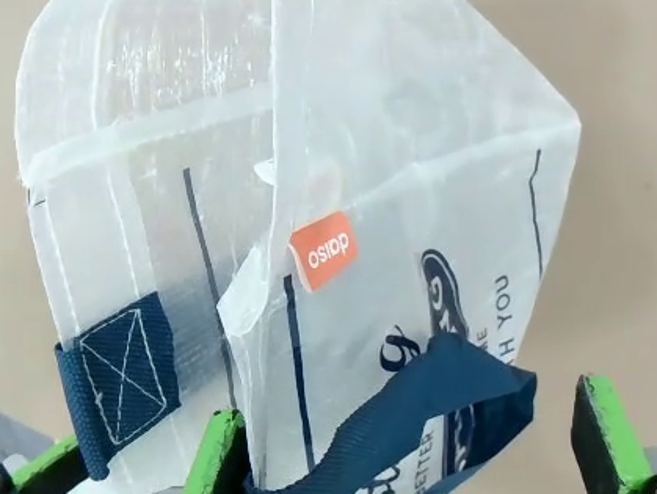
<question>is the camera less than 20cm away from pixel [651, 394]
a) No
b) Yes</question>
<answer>a</answer>
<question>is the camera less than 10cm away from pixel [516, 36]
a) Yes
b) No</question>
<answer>b</answer>
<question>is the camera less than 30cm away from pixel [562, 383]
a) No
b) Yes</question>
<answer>a</answer>
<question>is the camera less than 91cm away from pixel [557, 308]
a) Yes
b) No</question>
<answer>a</answer>
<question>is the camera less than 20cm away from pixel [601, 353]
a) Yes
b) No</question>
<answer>b</answer>
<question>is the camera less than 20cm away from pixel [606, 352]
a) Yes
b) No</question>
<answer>b</answer>
